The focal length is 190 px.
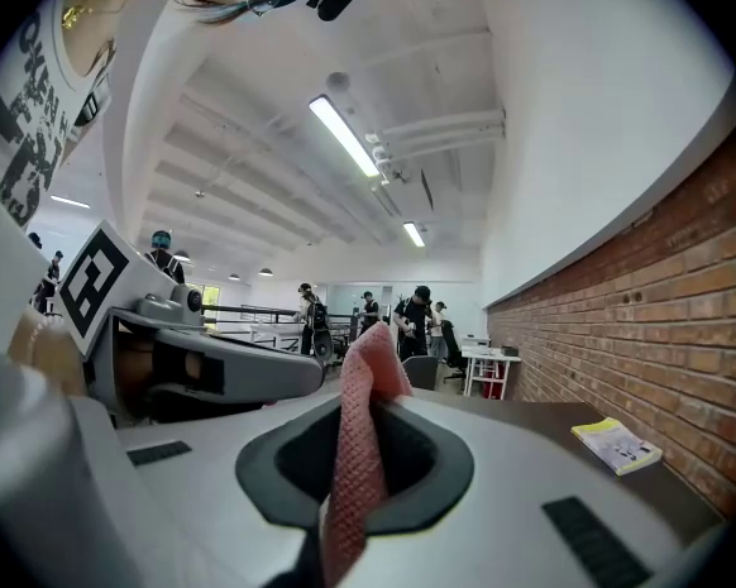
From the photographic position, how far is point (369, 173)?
88.17 inches

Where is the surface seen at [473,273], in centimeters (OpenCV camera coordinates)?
(282.2, -54.0, 470.9)

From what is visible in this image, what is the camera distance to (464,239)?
4616 millimetres

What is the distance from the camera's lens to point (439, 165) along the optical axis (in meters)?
2.36

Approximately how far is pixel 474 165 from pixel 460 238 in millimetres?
2563

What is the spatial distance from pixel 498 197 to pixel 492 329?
2602mm

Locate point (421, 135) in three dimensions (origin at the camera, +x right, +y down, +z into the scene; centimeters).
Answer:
(53.1, -153.8, 150.4)

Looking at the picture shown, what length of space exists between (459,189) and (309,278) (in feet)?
14.72

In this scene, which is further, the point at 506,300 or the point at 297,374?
the point at 506,300

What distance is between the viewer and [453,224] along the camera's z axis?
12.994 feet

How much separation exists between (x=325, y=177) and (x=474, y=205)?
9.138ft

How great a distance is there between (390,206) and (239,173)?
282.3 cm

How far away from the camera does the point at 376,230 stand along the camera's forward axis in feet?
16.18

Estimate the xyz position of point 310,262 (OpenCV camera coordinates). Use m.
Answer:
(-1.757, -0.971, 5.615)

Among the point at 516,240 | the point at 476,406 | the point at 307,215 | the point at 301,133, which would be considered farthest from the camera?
the point at 307,215

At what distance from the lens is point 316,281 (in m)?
5.51

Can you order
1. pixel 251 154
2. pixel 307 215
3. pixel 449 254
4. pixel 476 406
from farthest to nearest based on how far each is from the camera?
pixel 449 254
pixel 307 215
pixel 251 154
pixel 476 406

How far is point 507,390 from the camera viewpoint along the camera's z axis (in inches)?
73.53

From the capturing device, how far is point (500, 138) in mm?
1283

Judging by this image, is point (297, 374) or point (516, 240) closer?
point (297, 374)

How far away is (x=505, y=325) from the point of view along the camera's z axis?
246.8cm

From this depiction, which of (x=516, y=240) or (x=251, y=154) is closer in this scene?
(x=516, y=240)

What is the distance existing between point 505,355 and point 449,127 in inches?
93.99
